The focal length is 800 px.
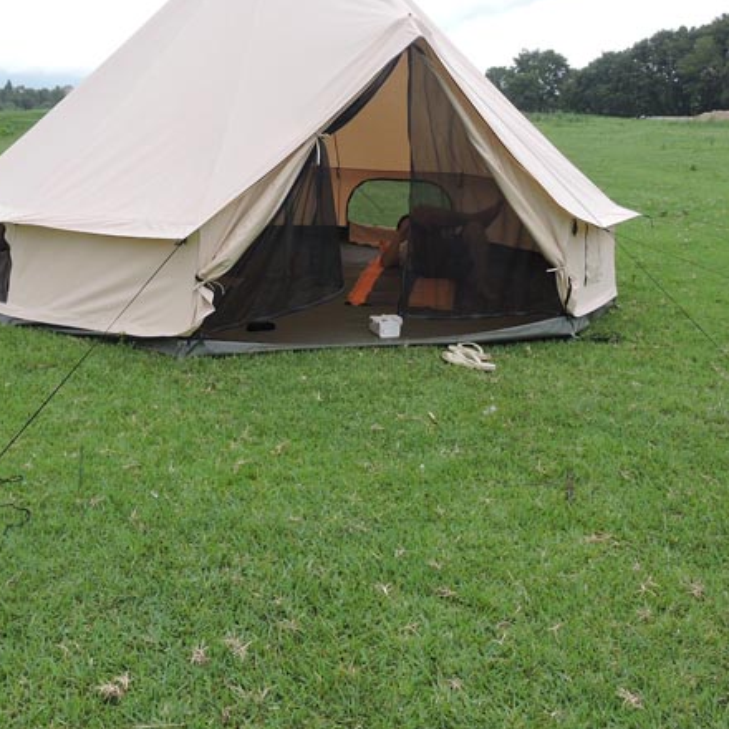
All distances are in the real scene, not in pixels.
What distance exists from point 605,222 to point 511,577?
3.00 m

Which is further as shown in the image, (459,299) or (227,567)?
(459,299)

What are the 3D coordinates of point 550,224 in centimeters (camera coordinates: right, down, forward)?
(109, -83, 476)

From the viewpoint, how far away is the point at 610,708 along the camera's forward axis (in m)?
2.15

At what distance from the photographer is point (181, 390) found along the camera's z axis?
3.89 metres

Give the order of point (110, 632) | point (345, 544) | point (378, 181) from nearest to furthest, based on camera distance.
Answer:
point (110, 632), point (345, 544), point (378, 181)

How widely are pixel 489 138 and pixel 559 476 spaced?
2189 millimetres

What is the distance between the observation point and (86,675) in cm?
214

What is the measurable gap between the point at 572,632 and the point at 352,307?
325 centimetres

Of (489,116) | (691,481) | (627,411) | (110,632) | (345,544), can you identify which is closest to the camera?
(110,632)

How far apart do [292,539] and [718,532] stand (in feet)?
4.69

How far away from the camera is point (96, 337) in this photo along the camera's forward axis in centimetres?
447

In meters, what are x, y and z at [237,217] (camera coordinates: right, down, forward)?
(-0.68, -0.79, 4.23)

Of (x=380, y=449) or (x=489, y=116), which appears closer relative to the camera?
(x=380, y=449)

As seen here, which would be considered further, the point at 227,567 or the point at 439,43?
the point at 439,43

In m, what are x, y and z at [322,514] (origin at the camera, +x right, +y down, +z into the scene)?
(-0.15, 0.50, 2.91)

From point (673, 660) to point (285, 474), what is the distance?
1.42 metres

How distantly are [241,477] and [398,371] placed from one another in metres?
1.35

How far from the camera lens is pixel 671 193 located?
11576 millimetres

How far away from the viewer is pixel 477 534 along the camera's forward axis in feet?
9.31

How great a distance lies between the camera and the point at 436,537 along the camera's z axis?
2.81 metres

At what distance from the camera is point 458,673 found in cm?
223

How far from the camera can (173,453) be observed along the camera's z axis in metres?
3.27
